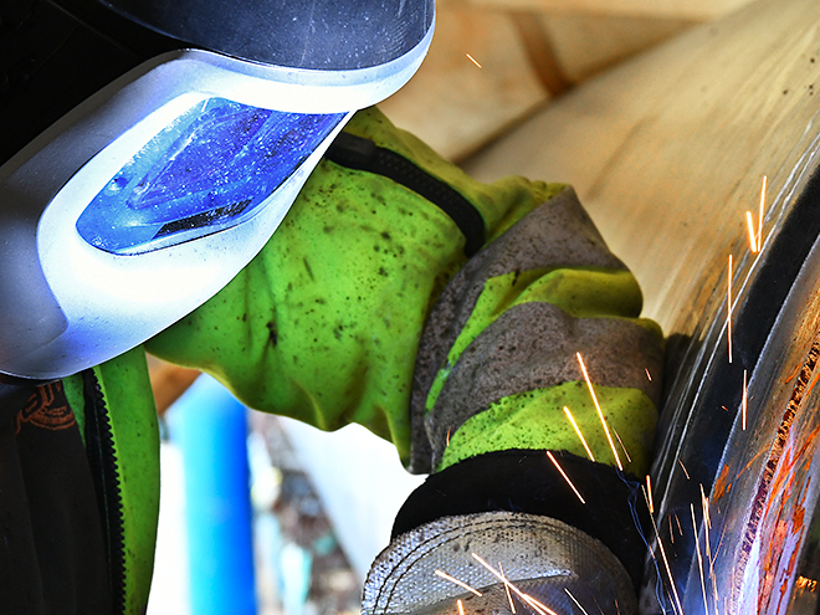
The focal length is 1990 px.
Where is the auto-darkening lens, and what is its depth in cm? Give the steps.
Location: (200, 175)
Edges: (80, 237), (342, 114)
Apparent size = sqrt((342 - 80)^2 + (237 - 114)^2) = 289 px
Physical size ≈ 10.7 cm
Distance = focal length * physical size / apparent size = 1990 * 10.7 / 289 = 73.7 cm
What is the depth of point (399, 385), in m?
0.91
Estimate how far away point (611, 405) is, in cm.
77.7
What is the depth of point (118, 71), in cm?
69.8
